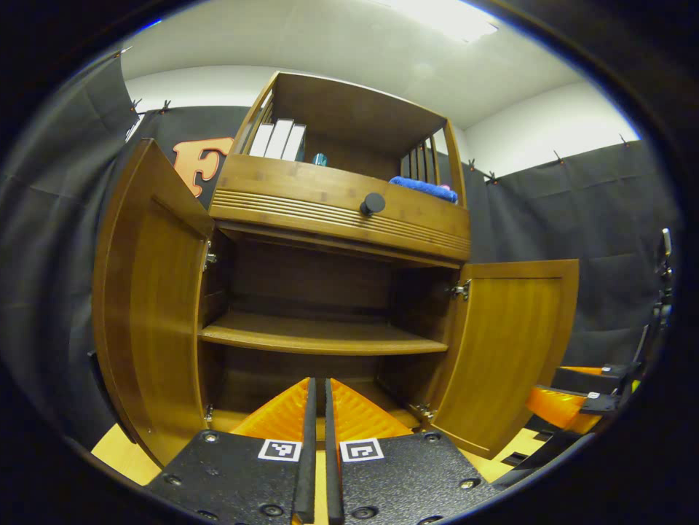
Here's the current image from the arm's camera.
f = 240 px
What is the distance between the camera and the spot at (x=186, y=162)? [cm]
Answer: 65.7 centimeters.
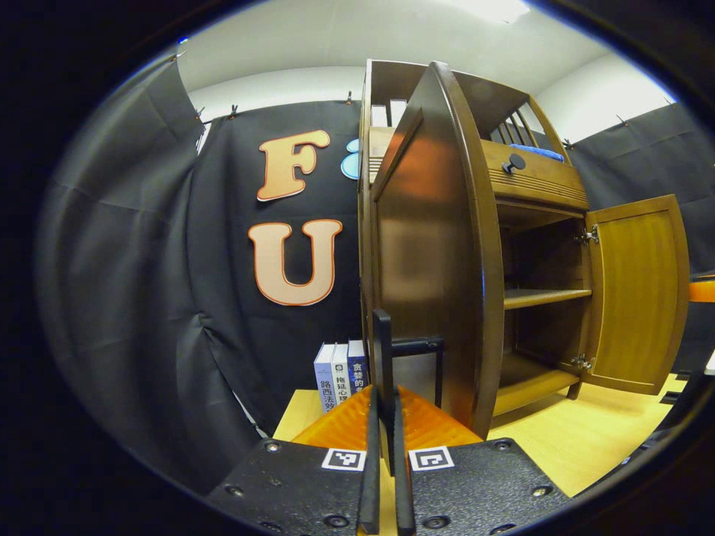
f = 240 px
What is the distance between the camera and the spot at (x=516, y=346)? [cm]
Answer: 69.7 centimeters.
